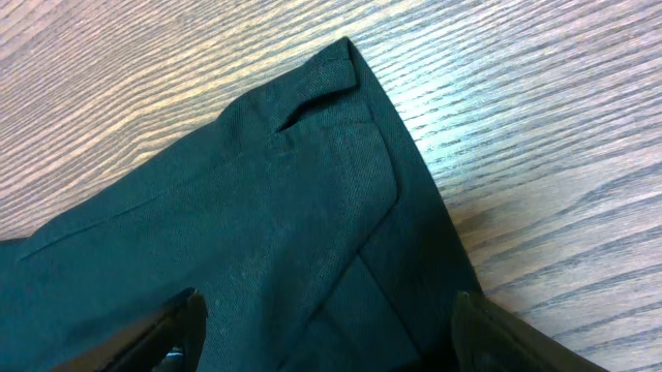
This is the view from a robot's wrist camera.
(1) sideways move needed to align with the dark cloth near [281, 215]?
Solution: 21 mm to the left
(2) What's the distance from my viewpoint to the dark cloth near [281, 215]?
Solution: Around 149 mm
